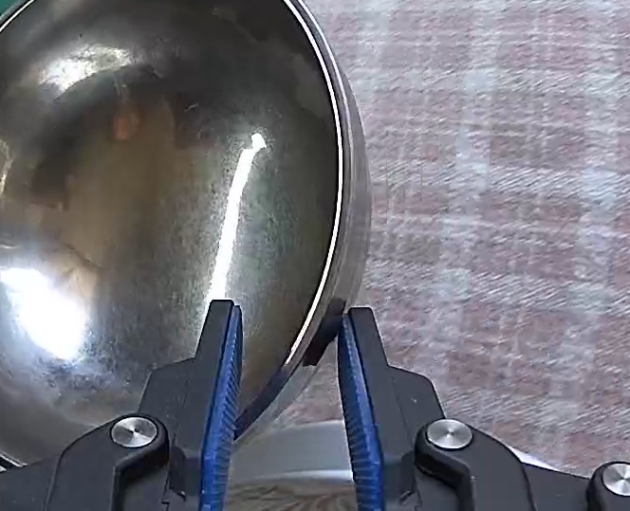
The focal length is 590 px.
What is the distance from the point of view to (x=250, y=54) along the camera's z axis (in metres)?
0.141

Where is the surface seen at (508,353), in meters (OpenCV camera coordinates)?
(0.065, 0.034, 0.187)

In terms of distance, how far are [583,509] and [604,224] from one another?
0.439 feet

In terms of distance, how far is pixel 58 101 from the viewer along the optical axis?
169 millimetres

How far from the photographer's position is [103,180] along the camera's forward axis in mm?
169

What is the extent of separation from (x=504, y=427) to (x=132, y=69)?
16.4 centimetres

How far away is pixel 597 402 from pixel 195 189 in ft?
0.469

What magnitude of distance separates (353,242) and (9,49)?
128mm

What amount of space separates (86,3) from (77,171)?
0.173 ft

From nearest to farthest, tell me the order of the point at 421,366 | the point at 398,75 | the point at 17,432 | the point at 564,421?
the point at 17,432
the point at 564,421
the point at 421,366
the point at 398,75

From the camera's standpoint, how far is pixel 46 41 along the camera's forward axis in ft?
0.524

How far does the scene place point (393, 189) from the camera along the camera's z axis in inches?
8.49

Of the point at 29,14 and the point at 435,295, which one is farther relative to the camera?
the point at 435,295

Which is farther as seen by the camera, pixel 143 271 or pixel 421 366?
pixel 421 366

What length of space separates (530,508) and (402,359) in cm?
13.2

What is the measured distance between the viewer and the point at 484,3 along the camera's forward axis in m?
0.218

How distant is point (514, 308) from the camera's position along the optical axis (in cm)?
18.9

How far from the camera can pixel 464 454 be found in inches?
3.10

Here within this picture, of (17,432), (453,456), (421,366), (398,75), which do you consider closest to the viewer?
(453,456)

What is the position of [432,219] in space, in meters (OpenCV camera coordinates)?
(0.042, -0.012, 0.207)

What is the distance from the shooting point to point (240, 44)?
142 millimetres

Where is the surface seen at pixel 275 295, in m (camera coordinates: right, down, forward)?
(-0.009, 0.010, 0.140)

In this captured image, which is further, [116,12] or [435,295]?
[435,295]
